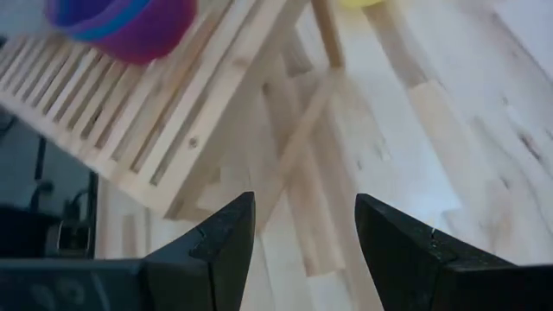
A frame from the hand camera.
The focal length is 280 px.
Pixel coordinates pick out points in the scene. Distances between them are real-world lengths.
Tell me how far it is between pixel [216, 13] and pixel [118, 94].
~11.9 cm
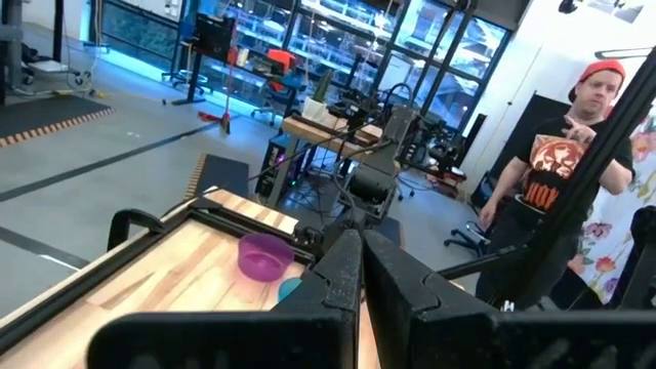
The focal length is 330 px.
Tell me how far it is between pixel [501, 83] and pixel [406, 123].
~484.8 cm
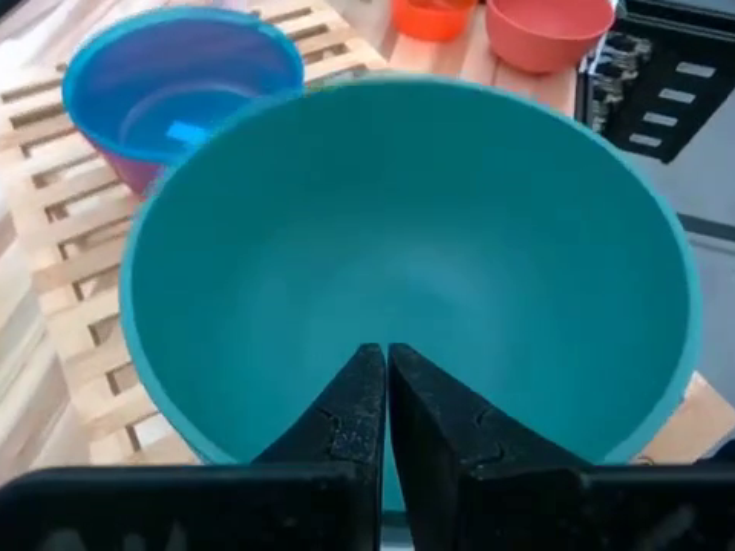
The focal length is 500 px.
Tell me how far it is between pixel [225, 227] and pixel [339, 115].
~5.6 cm
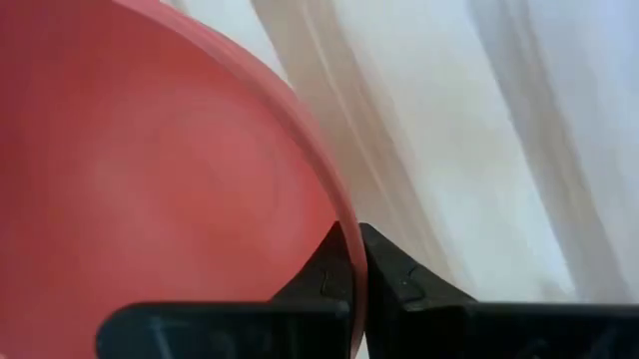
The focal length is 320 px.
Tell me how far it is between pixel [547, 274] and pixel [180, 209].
~19.4 cm
